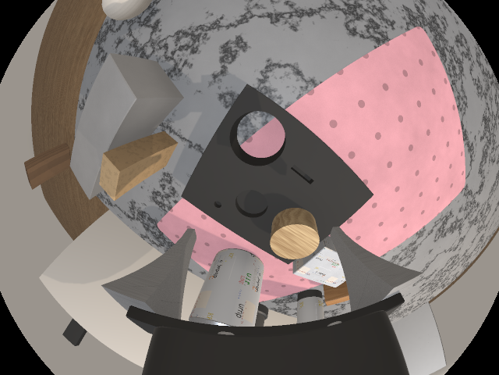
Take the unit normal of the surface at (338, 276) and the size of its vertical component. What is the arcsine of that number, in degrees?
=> 90
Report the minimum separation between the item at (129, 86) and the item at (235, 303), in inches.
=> 7
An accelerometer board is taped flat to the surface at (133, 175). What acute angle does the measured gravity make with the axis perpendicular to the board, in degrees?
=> 90
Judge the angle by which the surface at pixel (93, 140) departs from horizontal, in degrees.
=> 0
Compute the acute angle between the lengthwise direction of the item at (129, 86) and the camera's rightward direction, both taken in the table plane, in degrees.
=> 36
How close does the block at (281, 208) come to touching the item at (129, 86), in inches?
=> 2
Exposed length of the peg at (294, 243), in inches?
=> 1
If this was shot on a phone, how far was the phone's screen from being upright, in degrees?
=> 62
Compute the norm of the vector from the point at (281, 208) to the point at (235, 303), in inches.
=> 4
